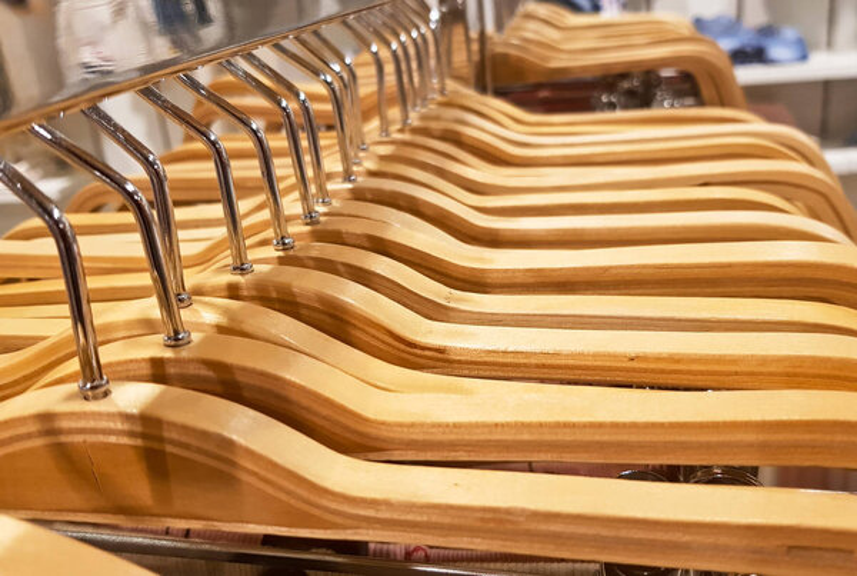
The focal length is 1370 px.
Depth to the surface at (x=199, y=182), please.
[1] 17.4 centimeters [2] 63.3 centimeters [3] 33.2 centimeters
-> 2
Between the bent wood hanger near (x=620, y=176) and the wooden hanger near (x=489, y=133), how far is it?
[1] 4.9 centimeters [2] 8.6 centimeters [3] 2.8 centimeters
-> 2
distance from the chrome rod near (x=142, y=225) to the surface at (x=242, y=316)?
[1] 21.3 centimeters [2] 4.7 centimeters [3] 10.0 centimeters
-> 2
Where along the depth axis is the chrome rod near (x=142, y=225), counting from the camera?
[1] 20.4 centimeters [2] 41.8 centimeters
-> 2
Report the depth value at the wooden hanger near (x=489, y=133).
[1] 46.9 centimeters [2] 67.2 centimeters [3] 32.7 centimeters
-> 2
Report the depth value at the bent wood hanger near (x=620, y=176).
[1] 61.2 centimeters [2] 483.0 centimeters [3] 242.6 centimeters [4] 121.9 centimeters
-> 1
